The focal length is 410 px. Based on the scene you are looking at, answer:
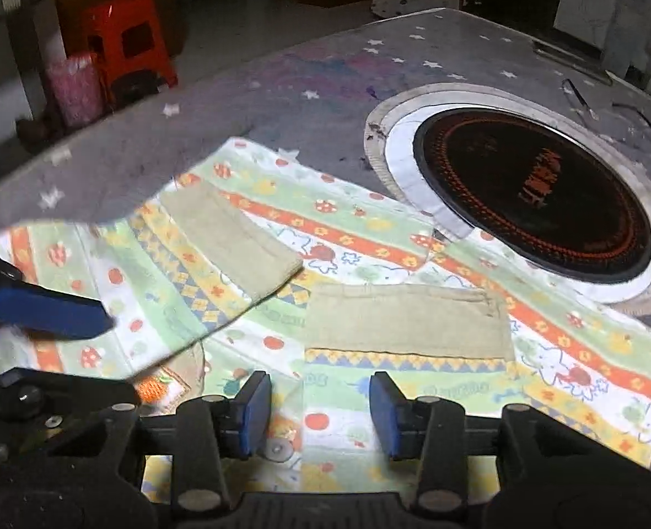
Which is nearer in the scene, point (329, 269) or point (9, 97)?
point (329, 269)

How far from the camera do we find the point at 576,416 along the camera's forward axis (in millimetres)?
164

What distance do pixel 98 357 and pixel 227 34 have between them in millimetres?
2891

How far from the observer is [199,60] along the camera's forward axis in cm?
209.5

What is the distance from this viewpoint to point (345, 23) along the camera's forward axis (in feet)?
8.968

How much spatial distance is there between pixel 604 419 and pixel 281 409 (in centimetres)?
16.1

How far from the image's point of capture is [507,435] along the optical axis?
0.077 meters

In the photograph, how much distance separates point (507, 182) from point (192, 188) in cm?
23.7

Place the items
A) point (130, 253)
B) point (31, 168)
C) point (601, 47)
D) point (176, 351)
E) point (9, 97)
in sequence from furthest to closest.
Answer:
point (601, 47) > point (9, 97) > point (31, 168) > point (130, 253) > point (176, 351)

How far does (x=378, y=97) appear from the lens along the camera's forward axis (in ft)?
1.230

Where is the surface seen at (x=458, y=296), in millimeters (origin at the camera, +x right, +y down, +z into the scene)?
(70, 16, 206)

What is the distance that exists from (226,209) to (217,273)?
50mm

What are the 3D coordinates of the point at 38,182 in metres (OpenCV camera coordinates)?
(-0.231, -0.069, 0.267)

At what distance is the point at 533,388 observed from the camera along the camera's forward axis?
0.572ft

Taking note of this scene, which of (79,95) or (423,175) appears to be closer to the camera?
(423,175)

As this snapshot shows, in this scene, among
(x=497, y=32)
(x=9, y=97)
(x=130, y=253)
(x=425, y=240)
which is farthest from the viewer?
(x=9, y=97)

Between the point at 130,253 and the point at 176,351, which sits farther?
the point at 130,253

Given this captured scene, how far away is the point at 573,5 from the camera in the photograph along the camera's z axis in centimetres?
308.2

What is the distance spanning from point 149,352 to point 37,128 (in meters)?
1.766

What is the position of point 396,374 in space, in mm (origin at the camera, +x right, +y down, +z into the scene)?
(31, 48, 174)

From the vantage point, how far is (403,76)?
1.374ft

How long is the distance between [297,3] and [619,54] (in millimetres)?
3260

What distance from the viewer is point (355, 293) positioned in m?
0.205
